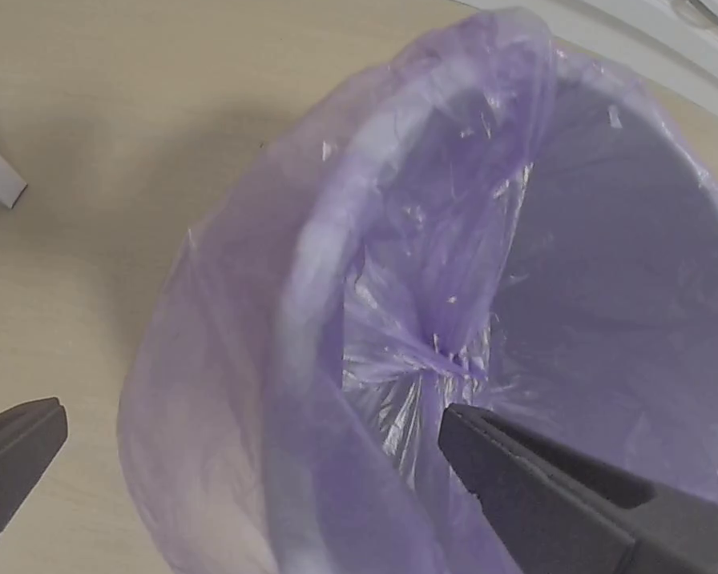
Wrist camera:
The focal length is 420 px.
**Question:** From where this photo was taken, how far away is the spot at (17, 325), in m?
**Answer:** 0.252

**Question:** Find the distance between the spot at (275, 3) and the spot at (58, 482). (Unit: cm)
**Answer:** 50.2

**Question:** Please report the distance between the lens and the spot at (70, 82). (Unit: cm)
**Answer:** 28.7

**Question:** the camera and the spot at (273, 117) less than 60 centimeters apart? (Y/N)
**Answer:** Y.

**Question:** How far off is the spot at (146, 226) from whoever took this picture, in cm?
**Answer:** 30.0

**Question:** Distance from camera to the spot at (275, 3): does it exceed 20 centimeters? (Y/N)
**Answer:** Y.

